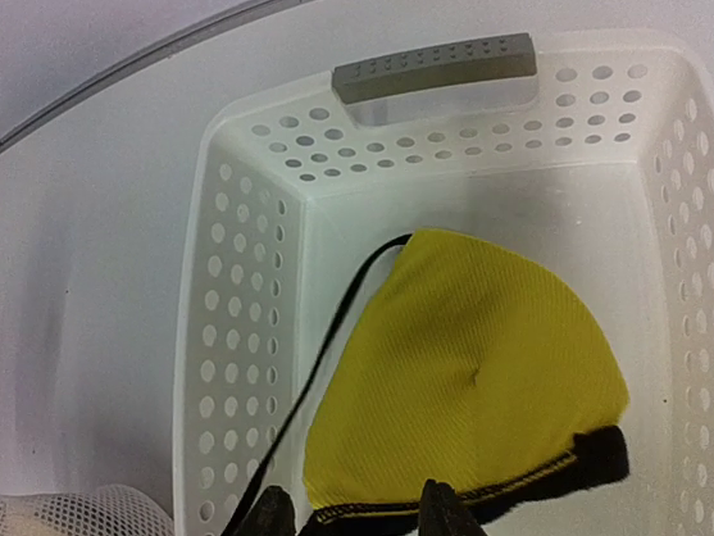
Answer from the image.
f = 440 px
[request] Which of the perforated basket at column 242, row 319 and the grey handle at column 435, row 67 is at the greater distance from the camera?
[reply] the perforated basket
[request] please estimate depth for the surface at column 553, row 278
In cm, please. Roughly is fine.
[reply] 18 centimetres
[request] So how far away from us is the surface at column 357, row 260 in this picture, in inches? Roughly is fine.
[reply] 9 inches
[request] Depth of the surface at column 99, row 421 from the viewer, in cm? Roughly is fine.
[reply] 28 centimetres
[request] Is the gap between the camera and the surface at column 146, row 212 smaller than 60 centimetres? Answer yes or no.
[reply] yes
